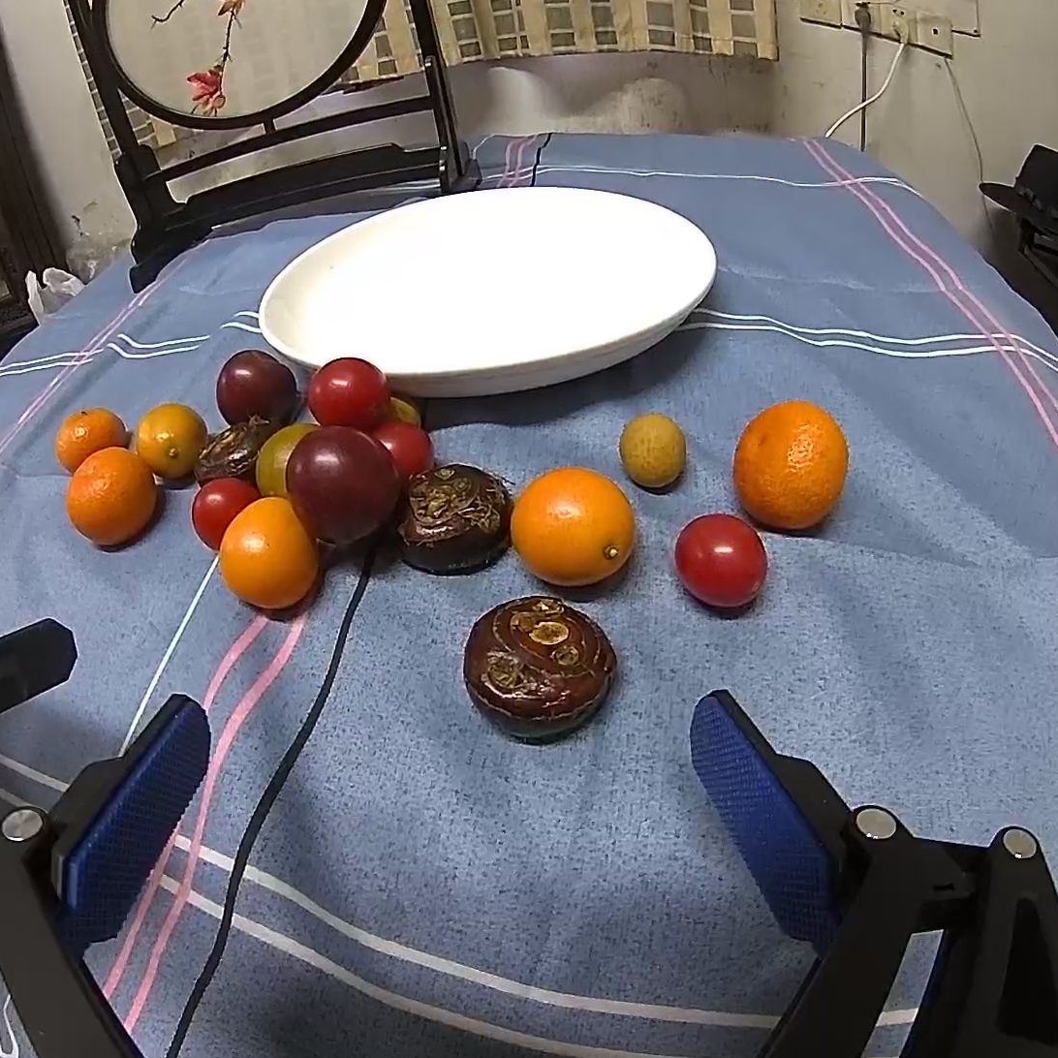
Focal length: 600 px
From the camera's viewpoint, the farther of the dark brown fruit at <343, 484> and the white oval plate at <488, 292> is the white oval plate.
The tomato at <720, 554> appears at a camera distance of 6.3 inches.
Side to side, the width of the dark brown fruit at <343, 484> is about 1.4 inches.
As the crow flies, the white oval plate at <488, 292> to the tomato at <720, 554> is 9.1 inches.
